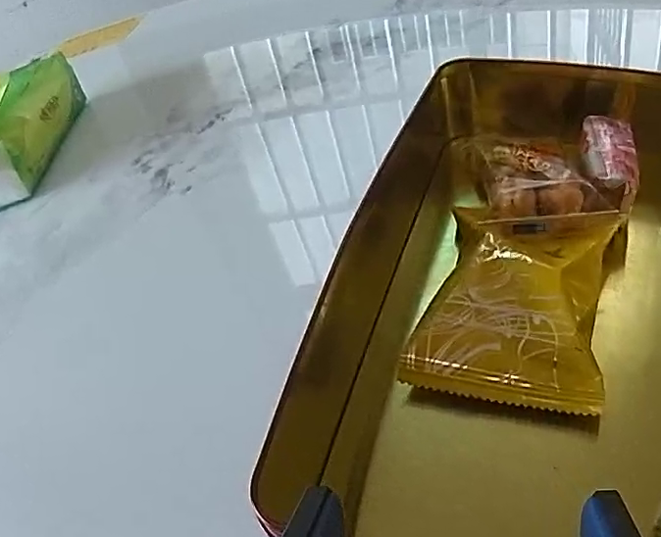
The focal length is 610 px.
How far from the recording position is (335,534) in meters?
0.11

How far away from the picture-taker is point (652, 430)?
18.3cm

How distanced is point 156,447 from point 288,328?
0.248ft

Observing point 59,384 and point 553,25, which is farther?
point 553,25

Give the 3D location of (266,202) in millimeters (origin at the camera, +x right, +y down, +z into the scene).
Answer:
(-35, -36, 324)

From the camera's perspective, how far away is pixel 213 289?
28.8 centimetres

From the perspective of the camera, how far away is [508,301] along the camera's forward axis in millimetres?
212

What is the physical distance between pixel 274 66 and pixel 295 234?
0.20 meters

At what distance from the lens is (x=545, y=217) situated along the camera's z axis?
0.733 ft

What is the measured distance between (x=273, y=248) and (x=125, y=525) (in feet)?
0.48

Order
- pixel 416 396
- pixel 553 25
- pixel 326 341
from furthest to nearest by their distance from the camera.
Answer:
pixel 553 25, pixel 416 396, pixel 326 341

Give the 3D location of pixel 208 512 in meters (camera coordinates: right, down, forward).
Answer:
(-0.048, 0.088, 0.208)

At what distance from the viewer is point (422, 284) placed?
254 millimetres

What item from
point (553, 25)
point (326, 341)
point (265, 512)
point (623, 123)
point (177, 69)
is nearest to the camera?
point (265, 512)

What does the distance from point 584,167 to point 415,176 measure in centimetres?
7.3

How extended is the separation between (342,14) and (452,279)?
1.137 ft

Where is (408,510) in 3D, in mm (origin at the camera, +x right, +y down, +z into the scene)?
(24, 80, 188)

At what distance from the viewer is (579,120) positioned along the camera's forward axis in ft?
0.91

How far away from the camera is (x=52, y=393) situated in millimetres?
271

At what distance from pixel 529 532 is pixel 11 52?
1.51 metres

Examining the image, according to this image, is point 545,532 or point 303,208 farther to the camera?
point 303,208

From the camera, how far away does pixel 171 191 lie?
1.173ft
